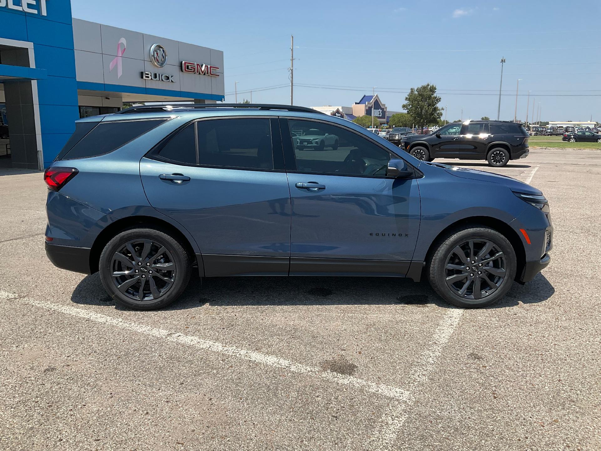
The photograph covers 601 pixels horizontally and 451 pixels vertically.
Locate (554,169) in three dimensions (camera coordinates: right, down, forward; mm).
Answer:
(9550, -2089, 17578)

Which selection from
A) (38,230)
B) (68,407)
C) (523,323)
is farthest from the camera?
(38,230)

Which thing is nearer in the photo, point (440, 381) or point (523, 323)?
point (440, 381)

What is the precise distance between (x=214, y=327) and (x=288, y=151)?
5.42 ft

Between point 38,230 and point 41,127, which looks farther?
point 41,127

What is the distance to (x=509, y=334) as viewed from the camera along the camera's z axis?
3805 millimetres

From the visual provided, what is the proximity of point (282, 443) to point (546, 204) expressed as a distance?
3.36 meters

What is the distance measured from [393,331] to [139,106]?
3.18 m

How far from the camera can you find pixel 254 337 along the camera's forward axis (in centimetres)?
372

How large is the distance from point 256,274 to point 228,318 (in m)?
0.47

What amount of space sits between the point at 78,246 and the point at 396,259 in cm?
284

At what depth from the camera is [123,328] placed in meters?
3.90

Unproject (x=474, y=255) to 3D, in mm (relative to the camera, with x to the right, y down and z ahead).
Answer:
(1578, 274, 4234)

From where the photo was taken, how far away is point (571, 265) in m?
5.71

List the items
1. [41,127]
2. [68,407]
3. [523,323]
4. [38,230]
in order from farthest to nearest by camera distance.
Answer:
[41,127]
[38,230]
[523,323]
[68,407]

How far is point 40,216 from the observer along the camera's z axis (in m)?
8.50

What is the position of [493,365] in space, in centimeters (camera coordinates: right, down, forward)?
(137, 99, 331)

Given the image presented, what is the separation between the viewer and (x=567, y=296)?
4.66 meters

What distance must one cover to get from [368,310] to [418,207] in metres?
1.03

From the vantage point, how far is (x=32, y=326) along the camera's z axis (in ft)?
12.8

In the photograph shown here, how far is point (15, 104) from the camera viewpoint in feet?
59.0

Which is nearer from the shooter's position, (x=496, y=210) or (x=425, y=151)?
(x=496, y=210)

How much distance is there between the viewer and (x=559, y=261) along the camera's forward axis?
584cm
